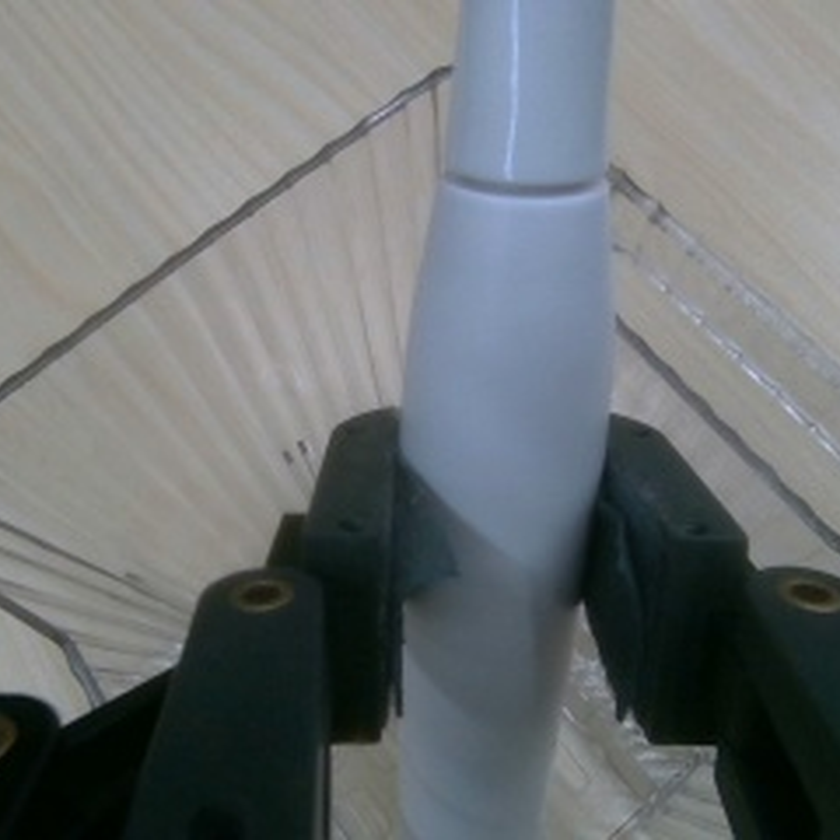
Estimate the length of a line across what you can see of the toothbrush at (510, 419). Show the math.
Real size ≈ 2.3 cm
Edge pixels: (405, 411), (604, 427)
Size in pixels = √((604 - 405)² + (427 - 411)²) = 200 px
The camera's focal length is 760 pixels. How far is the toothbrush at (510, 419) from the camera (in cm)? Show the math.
Distance = focal length × real size / size in pixels = 760 × 2.3 / 200 = 8.7 cm
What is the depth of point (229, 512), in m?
0.199
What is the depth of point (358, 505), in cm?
7.8
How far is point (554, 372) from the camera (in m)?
0.081
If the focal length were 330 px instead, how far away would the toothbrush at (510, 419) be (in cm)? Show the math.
Distance = focal length × real size / size in pixels = 330 × 2.3 / 200 = 3.8 cm
